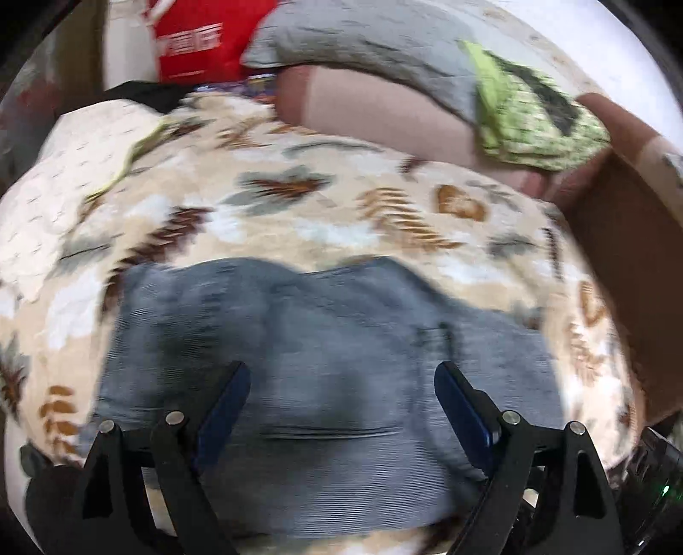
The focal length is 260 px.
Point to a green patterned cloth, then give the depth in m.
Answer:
(529,115), 0.385 m

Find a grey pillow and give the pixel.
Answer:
(363, 47)

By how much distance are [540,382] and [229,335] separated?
0.334m

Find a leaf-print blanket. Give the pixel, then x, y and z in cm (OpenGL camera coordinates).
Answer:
[298,214], at (-5.1, 9.8, -31.0)

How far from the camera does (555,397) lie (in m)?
0.223

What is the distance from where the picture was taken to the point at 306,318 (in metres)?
0.207

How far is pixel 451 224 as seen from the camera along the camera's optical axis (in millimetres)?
379

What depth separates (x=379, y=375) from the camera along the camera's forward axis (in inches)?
8.25

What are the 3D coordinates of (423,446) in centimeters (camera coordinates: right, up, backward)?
(6.7, -12.2, -17.6)

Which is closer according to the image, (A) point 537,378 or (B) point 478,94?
(A) point 537,378

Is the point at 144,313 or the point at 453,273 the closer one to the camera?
the point at 144,313

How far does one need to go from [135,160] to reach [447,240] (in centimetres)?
56.2

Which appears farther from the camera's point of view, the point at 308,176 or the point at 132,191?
the point at 308,176

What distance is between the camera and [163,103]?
1.274ft

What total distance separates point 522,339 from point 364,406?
22.6 centimetres

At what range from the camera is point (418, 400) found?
0.667 ft

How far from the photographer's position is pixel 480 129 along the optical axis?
482mm

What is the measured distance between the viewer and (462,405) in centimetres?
8.0

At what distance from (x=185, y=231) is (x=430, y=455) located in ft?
1.097

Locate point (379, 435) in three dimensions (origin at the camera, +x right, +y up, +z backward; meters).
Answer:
(0.029, -0.107, -0.175)
